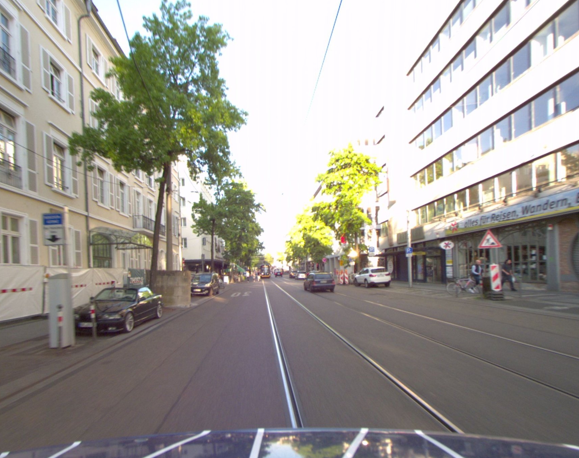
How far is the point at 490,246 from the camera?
13845 mm

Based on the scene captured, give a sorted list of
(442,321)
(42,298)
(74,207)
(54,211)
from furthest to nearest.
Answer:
(74,207) > (54,211) > (42,298) > (442,321)

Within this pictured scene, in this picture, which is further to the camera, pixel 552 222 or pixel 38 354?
pixel 552 222

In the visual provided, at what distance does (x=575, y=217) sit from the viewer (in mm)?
15317

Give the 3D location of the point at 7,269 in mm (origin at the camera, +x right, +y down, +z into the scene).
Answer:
(-9118, 1283, 9005)

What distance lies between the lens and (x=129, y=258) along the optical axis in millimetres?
20077

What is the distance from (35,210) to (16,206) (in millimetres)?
967

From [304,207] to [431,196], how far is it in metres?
29.7

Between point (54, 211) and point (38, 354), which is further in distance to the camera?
point (54, 211)

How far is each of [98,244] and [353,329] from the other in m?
15.3

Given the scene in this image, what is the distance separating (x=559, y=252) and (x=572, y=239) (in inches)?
29.8

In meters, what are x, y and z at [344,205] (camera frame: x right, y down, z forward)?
(5.38, -2.22, 32.73)

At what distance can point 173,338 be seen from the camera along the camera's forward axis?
7740 millimetres

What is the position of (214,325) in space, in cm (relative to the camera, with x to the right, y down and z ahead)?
(-251, 318, 957)

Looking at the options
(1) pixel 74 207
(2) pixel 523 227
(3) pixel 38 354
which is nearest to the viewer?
(3) pixel 38 354

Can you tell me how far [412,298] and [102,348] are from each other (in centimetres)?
1494

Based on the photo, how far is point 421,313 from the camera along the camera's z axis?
11067 millimetres

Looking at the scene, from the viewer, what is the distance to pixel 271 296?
2033 centimetres

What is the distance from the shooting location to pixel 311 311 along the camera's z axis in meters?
12.3

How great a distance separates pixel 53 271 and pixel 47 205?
320cm

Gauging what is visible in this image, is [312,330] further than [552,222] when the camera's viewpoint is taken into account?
No

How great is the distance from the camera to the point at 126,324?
26.6 feet

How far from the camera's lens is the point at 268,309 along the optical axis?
13224 millimetres
